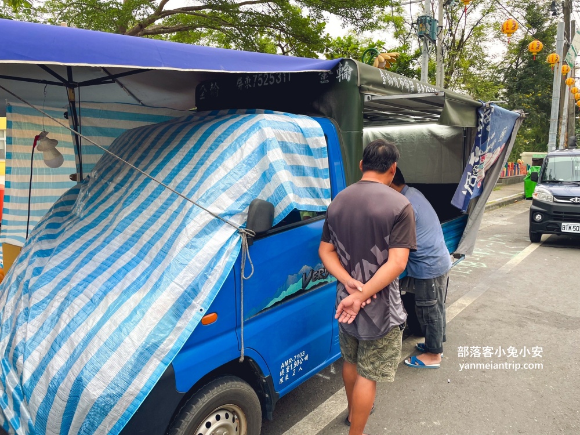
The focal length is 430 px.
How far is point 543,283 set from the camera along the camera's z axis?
231 inches

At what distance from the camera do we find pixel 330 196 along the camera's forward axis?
2762 millimetres

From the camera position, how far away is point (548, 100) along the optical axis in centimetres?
2312

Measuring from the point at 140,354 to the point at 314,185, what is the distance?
1.36m

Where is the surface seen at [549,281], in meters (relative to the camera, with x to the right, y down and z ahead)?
(3.60, 0.88, 5.98)

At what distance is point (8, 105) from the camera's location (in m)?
4.26

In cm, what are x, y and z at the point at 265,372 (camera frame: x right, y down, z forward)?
(-13, 84, 235)

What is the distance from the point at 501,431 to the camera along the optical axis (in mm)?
2803

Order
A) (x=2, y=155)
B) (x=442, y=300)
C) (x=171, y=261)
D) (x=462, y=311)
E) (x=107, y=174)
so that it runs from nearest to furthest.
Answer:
(x=171, y=261) < (x=107, y=174) < (x=442, y=300) < (x=462, y=311) < (x=2, y=155)

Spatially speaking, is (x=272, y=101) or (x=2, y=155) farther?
(x=2, y=155)

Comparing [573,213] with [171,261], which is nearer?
[171,261]

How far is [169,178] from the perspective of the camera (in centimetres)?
242

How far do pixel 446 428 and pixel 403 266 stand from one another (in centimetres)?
133

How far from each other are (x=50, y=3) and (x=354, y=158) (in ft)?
29.5

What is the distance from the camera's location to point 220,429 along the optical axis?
214 centimetres

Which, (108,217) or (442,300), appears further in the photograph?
(442,300)

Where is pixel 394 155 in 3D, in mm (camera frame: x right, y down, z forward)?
(585, -347, 2426)

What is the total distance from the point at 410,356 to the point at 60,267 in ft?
9.53

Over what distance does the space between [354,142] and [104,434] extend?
2.21 m

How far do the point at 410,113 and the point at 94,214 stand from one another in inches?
148

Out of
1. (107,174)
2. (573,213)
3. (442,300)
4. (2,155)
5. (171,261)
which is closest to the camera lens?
(171,261)

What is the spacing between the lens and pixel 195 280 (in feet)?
6.37

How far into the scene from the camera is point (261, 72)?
260 centimetres
